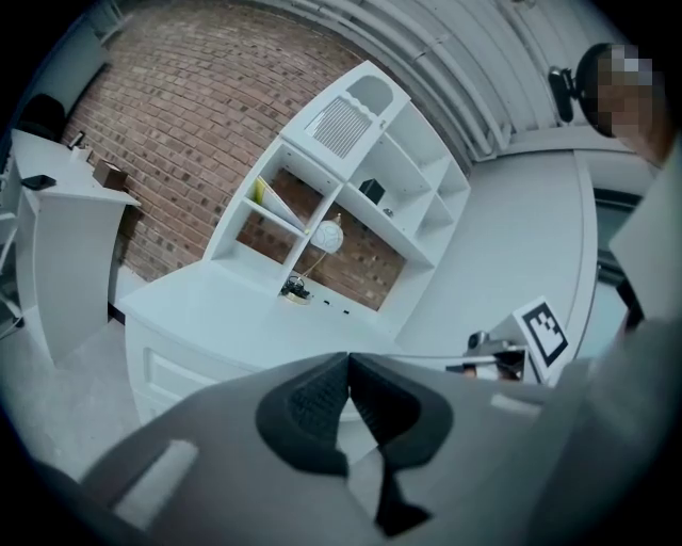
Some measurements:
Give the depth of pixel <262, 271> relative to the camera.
28.0 inches
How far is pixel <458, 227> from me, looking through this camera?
46.5 inches
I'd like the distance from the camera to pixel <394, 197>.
36.6 inches
